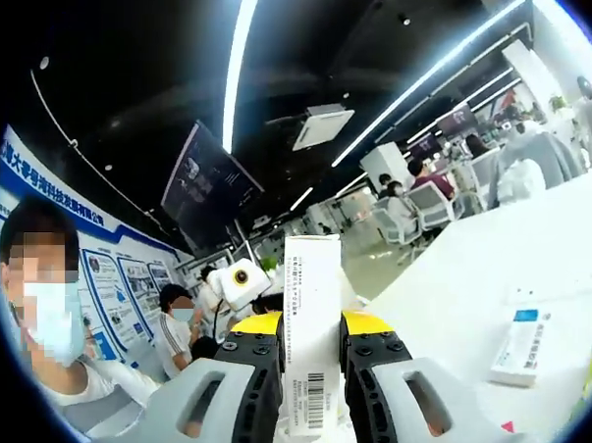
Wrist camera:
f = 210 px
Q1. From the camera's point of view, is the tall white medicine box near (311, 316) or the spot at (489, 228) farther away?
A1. The spot at (489, 228).

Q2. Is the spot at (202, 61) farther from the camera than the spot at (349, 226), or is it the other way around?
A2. The spot at (349, 226).

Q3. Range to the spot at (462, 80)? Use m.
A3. About 2.918 m.

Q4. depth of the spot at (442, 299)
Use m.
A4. About 0.396 m.

